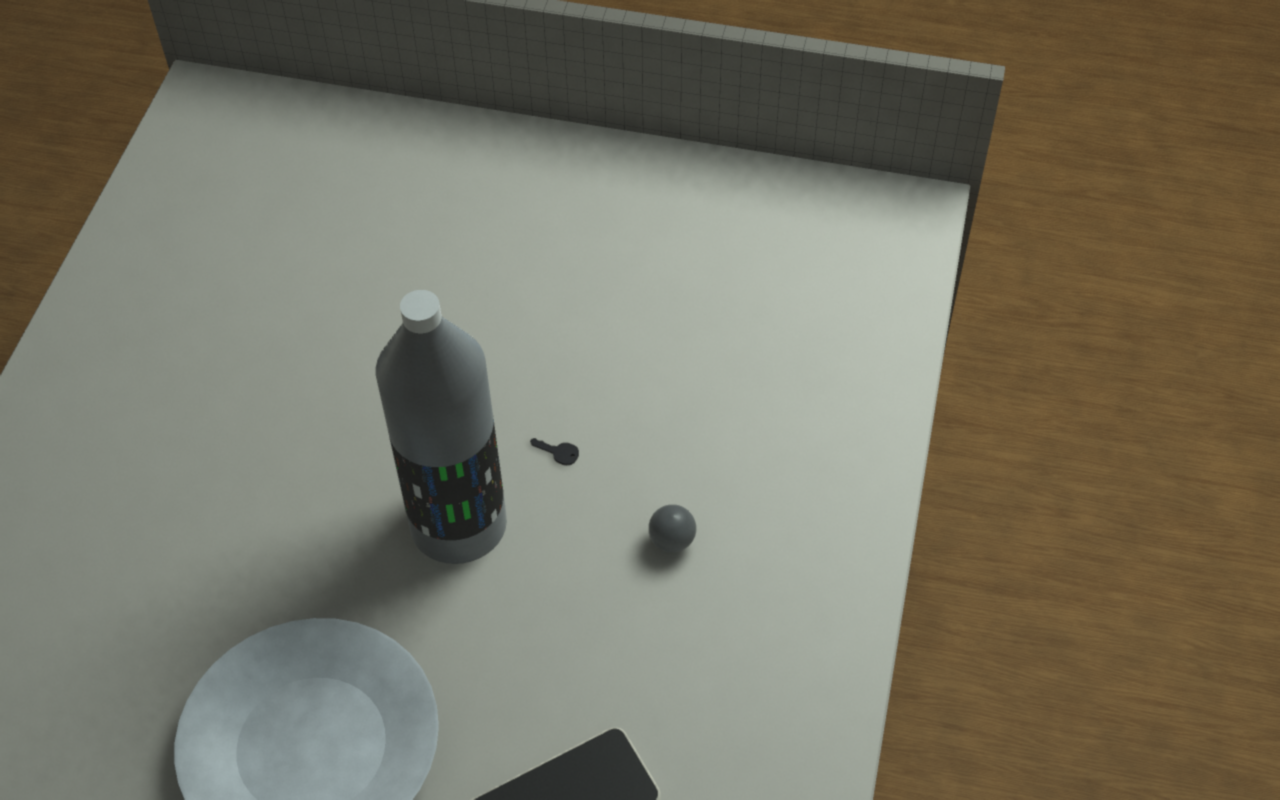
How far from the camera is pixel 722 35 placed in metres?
1.727

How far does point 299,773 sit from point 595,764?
0.798 feet

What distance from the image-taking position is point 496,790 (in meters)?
1.411

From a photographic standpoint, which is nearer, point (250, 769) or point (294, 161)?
point (250, 769)

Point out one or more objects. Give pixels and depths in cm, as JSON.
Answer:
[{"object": "key", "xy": [559, 451], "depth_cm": 161.2}, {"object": "bottle", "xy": [442, 433], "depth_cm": 138.4}]

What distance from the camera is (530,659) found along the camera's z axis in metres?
1.490

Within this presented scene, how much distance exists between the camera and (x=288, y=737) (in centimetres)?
144.5

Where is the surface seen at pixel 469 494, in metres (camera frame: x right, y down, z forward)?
(-0.144, 0.080, 1.465)

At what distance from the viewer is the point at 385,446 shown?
1622mm

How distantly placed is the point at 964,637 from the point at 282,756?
1046mm

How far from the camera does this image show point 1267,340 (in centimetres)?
248.0

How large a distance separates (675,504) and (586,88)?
513 mm

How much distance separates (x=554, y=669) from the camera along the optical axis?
1484 millimetres

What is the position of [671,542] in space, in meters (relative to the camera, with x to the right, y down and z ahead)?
(0.028, 0.125, 1.522)

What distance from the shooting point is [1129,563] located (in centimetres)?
226.7

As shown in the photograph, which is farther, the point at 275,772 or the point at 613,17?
the point at 613,17

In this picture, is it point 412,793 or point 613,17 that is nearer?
point 412,793

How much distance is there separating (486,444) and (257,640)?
263 millimetres
